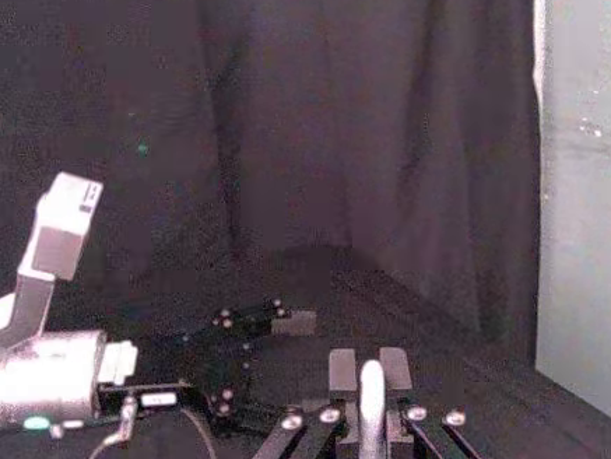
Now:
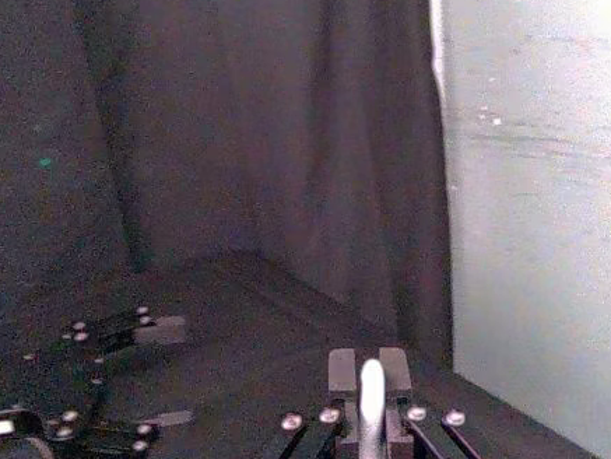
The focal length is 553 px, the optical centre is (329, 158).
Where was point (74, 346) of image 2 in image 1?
[222, 331]
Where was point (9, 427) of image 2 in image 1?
[173, 399]
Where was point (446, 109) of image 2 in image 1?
[543, 117]
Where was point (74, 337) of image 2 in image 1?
[222, 324]
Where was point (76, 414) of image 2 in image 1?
[232, 393]
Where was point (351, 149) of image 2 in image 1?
[445, 151]
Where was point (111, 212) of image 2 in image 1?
[217, 200]
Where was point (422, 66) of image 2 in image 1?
[523, 74]
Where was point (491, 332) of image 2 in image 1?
[575, 340]
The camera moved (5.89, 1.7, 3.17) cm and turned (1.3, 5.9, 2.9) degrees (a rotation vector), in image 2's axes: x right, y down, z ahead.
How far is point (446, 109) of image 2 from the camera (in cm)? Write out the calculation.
Same point in image 1: (543, 117)
Lens distortion: small
Without the rotation = (543, 117) rotated by (-1.3, -5.9, -2.9) degrees = (478, 122)
Disparity in x = 478 - 446 = 32 px
Pixels from centre = 478 - 329 = 149 px
Depth = (focal length * move right - pixels from centre * move ahead) / disparity = (553 * 5.89 - 149 * 3.17) / 32 = (3257.17 - 472.33) / 32 = 2784.84 / 32 = 87.0 cm
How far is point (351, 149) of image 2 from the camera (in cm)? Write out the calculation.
Same point in image 1: (445, 151)
Lens distortion: small
Without the rotation = (445, 151) rotated by (-1.3, -5.9, -2.9) degrees = (386, 159)
Disparity in x = 386 - 351 = 35 px
Pixels from centre = 386 - 329 = 57 px
Depth = (focal length * move right - pixels from centre * move ahead) / disparity = (553 * 5.89 - 57 * 3.17) / 35 = (3257.17 - 180.69) / 35 = 3076.48 / 35 = 87.9 cm
